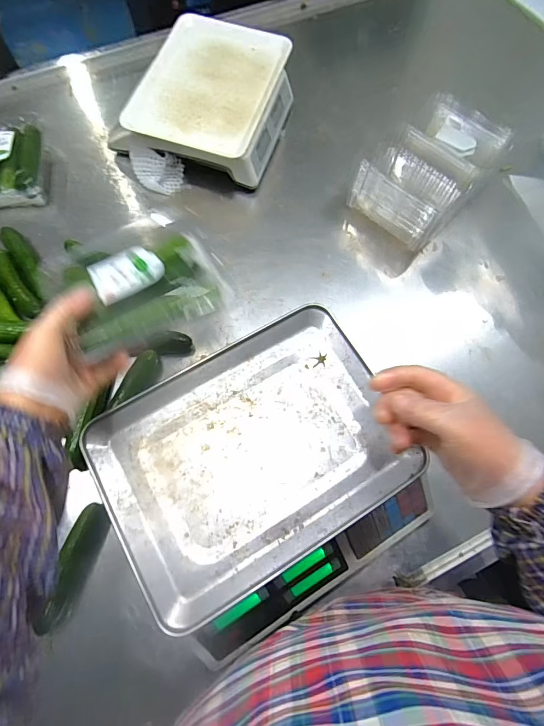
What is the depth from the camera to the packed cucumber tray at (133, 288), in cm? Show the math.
Edges: (78, 342), (224, 286)
True size across the line of sight ≈ 15.6 cm
Size in the image = √((224 − 78)² + (342 − 286)²) = 156 px
Focal length ≈ 390 px
Depth = focal length × true size ÷ size in the image = 390 × 15.6 ÷ 156 = 39.0 cm
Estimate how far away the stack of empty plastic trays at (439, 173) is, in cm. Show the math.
Edges: (371, 222), (483, 114)
True size across the line of sight ≈ 26.1 cm
Size in the image = √((483 − 371)² + (222 − 114)²) = 156 px
Depth = focal length × true size ÷ size in the image = 390 × 26.1 ÷ 156 = 65.2 cm
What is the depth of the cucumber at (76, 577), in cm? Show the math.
Edges: (100, 503), (41, 636)
True size across the line of sight ≈ 18.0 cm
Size in the image = √((100 − 41)² + (636 − 503)²) = 145 px
Depth = focal length × true size ÷ size in the image = 390 × 18.0 ÷ 145 = 48.4 cm
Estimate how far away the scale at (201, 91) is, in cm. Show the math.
Edges: (139, 81), (285, 124)
True size across the line of sight ≈ 27.3 cm
Size in the image = √((285 − 139)² + (124 − 81)²) = 152 px
Depth = focal length × true size ÷ size in the image = 390 × 27.3 ÷ 152 = 70.0 cm
